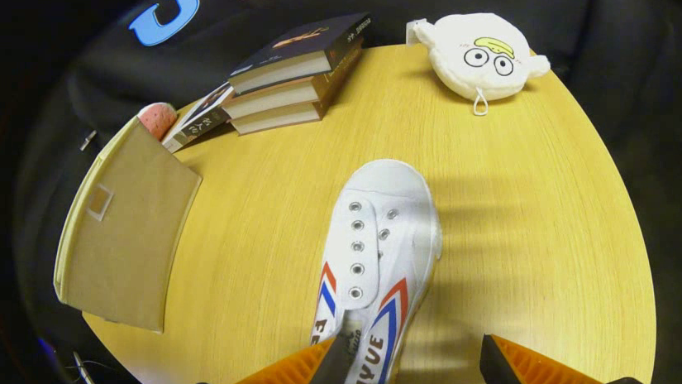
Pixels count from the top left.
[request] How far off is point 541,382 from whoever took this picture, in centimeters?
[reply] 5.7 cm
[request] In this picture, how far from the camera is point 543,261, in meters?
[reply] 0.170 m
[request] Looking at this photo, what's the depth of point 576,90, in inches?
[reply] 21.7 in
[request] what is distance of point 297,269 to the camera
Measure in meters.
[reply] 0.258 m
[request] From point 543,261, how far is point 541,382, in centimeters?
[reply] 14.7 cm
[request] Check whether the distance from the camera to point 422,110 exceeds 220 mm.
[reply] yes
